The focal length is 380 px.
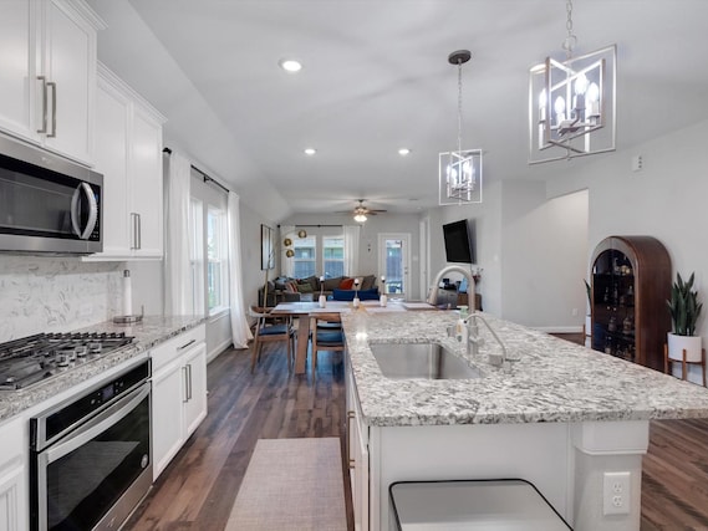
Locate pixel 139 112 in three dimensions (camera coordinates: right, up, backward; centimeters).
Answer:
(-135, 97, -237)

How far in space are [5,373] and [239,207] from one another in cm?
513

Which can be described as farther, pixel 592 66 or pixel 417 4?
pixel 417 4

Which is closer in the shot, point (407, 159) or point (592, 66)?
point (592, 66)

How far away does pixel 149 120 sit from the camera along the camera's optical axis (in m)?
2.49

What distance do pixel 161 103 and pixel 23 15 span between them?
1.42m

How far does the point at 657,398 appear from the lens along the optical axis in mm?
1073

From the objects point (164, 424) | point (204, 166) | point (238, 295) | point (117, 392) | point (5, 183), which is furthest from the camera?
point (238, 295)

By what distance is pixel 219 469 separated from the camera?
236cm

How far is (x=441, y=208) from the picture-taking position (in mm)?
9589

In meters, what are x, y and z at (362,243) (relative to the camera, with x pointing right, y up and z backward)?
(0.24, 0.63, -10.63)

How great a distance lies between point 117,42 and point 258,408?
112 inches

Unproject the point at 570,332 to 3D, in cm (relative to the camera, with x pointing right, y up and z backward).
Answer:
(369, -115, -653)

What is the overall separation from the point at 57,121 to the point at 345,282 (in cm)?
839

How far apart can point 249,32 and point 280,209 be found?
22.2ft

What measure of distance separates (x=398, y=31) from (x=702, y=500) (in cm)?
302

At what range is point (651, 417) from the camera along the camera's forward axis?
1.00 metres

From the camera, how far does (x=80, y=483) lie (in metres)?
1.40

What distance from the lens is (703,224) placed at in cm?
372

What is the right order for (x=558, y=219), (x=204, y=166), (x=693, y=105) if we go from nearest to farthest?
(x=693, y=105) < (x=204, y=166) < (x=558, y=219)

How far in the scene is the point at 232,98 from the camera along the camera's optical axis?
3000mm

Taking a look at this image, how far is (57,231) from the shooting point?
5.23 ft

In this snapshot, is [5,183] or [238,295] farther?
[238,295]
